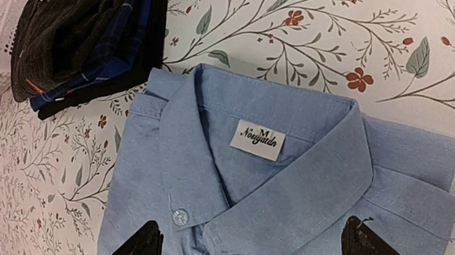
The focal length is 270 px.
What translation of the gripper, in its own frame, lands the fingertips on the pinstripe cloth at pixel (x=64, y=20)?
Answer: left 16.5 centimetres; up 6.7 centimetres; forward 14.3 centimetres
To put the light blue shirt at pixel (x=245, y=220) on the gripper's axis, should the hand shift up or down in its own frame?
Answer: down
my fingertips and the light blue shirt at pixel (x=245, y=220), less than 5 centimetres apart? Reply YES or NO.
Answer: NO
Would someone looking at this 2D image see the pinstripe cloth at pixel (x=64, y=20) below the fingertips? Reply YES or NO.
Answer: NO
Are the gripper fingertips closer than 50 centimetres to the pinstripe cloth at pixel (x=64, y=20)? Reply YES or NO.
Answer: YES
